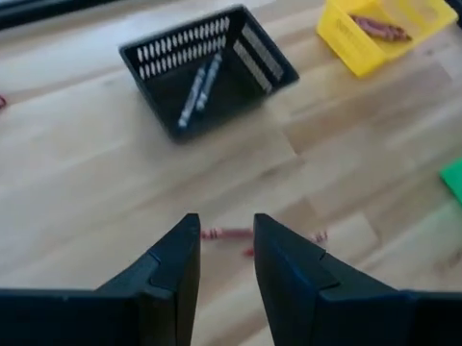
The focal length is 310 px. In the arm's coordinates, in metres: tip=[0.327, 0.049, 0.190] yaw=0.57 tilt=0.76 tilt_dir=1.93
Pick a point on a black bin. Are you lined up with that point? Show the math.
Black bin: at (257, 58)
Going straight down, the gripper lands at: (173, 276)
Gap right in the image ≈ 0.086 m
Gap up in the image ≈ 0.238 m
Image right, in the arm's axes = (cos(yaw), sin(yaw)) = (cos(0.57), sin(0.57)) = (0.842, 0.540)
Image up, in the arm's axes = (-sin(yaw), cos(yaw)) = (-0.540, 0.842)
Move = gap right · image right + gap up · image up = 0.086 · (0.842, 0.540) + 0.238 · (-0.540, 0.842) = (-0.056, 0.247) m
New position = tip + move = (0.327, 0.049) + (-0.056, 0.247) = (0.271, 0.296) m
Length of the move = √((-0.056)² + 0.247²) = 0.253 m
Lined up (within 0.02 m)? 0.253 ≥ 0.02, so no
